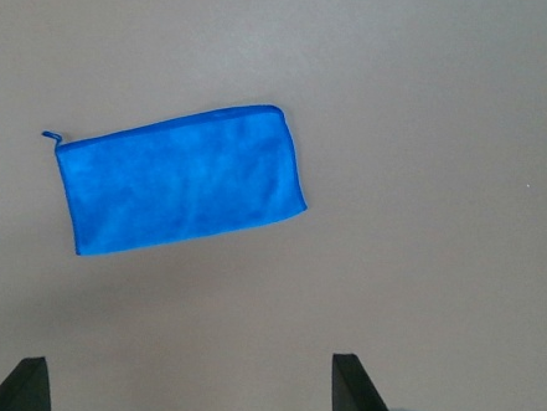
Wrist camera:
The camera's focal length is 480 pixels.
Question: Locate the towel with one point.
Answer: (180, 179)

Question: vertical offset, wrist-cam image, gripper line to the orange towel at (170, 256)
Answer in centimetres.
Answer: No orange towel in this image

